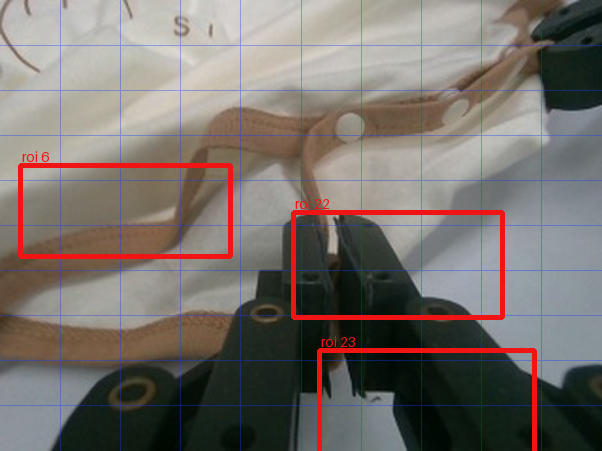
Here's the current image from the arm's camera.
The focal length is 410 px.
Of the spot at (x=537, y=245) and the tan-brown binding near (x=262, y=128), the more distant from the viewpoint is the spot at (x=537, y=245).
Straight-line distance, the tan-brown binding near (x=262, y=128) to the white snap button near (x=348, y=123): 2.2 cm.
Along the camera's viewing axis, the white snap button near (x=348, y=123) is 10.5 cm out.
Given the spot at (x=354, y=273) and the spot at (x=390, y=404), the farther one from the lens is the spot at (x=390, y=404).
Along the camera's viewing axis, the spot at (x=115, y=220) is 10.9 cm out.
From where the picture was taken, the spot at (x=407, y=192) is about 10.7 cm away.
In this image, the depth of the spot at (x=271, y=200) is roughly 10.2 cm.
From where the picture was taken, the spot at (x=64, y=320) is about 9.6 cm away.
